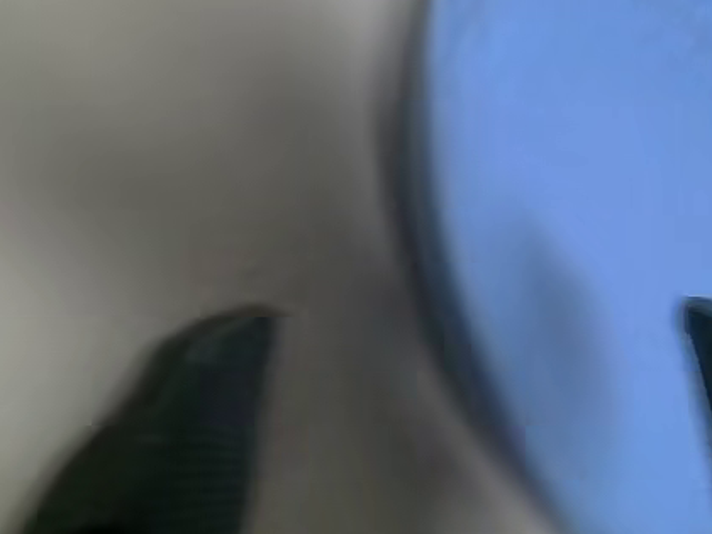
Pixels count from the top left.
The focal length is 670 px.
Give me the depth of pixel (x=482, y=44). [millimeters] Answer: 150
Give me the depth of pixel (x=146, y=244). [millimeters] Answer: 104
Give me the depth of pixel (x=172, y=421). [millimeters] Answer: 68
Give me the depth of pixel (x=19, y=56). [millimeters] Answer: 104
Give me the depth of pixel (x=85, y=122). [millimeters] Answer: 106
Give me the depth of pixel (x=241, y=358). [millimeters] Answer: 87
Let me know the depth of pixel (x=680, y=53). [millimeters] Answer: 204
